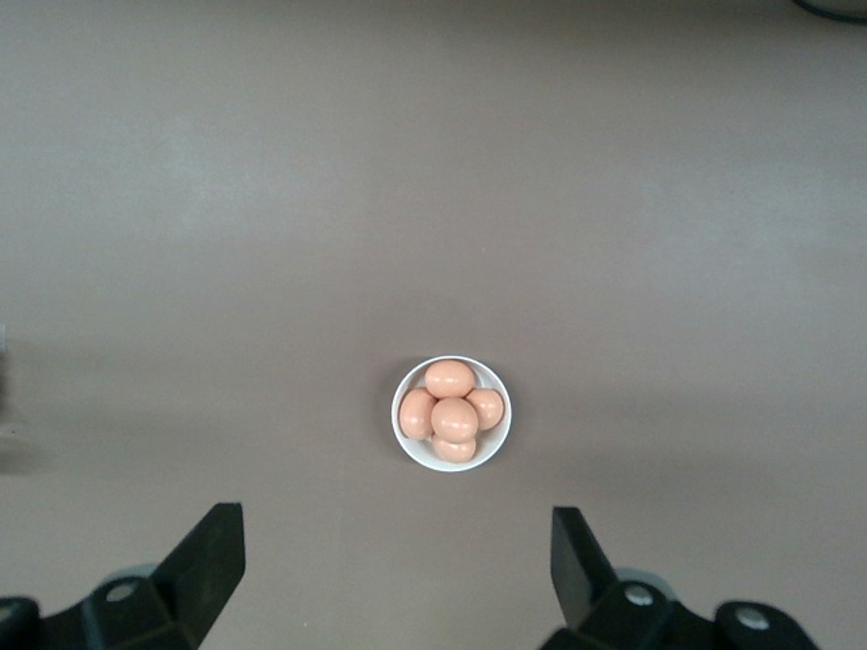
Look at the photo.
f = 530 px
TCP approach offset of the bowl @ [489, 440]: 36.4 centimeters
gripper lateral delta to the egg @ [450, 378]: right 2.8 centimeters
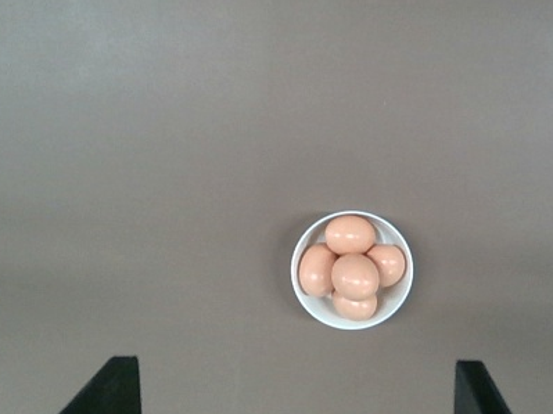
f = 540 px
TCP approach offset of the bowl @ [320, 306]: 36.4 centimeters
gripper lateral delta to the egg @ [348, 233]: right 2.5 centimeters
